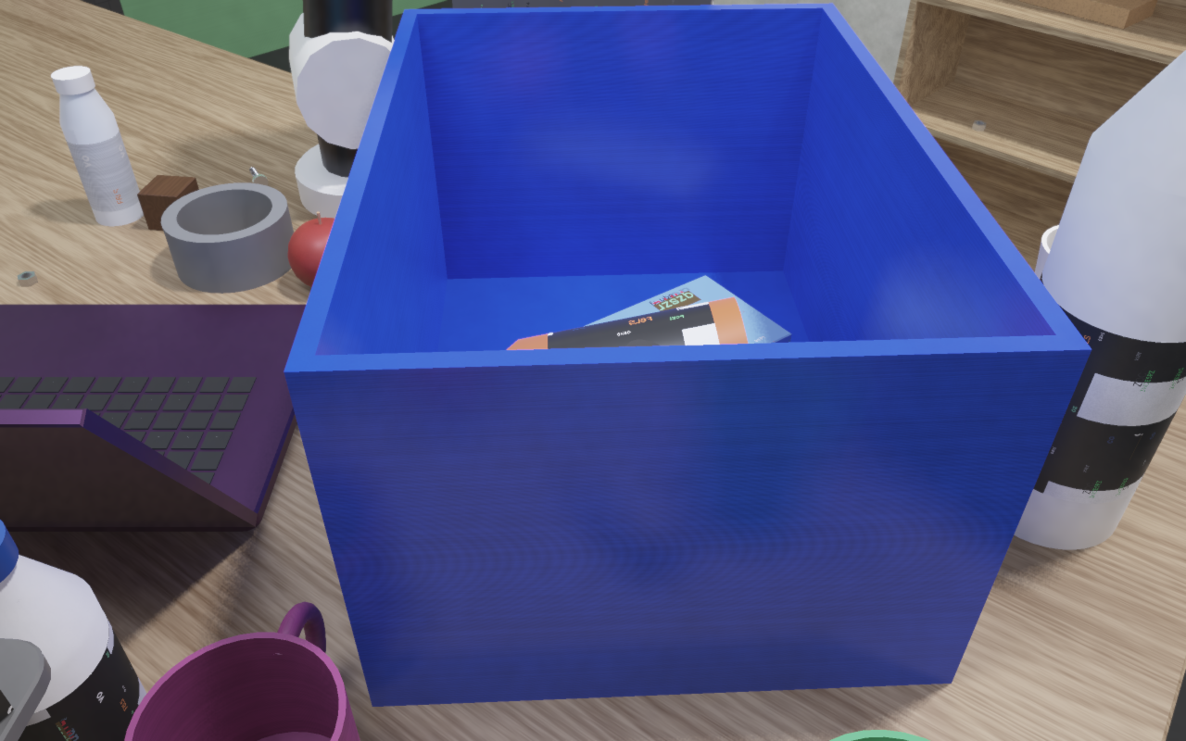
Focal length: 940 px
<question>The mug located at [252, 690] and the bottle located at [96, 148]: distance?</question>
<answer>57.0 centimeters</answer>
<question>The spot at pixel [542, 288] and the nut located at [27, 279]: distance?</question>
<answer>42.4 centimeters</answer>
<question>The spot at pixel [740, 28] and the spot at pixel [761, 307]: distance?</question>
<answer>21.2 centimeters</answer>
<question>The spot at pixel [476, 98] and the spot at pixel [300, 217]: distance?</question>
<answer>26.6 centimeters</answer>
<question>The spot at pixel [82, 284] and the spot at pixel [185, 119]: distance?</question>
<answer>32.5 centimeters</answer>
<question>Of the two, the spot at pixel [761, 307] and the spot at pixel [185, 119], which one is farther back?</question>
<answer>the spot at pixel [185, 119]</answer>
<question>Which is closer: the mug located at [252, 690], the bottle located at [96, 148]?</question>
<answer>the mug</answer>
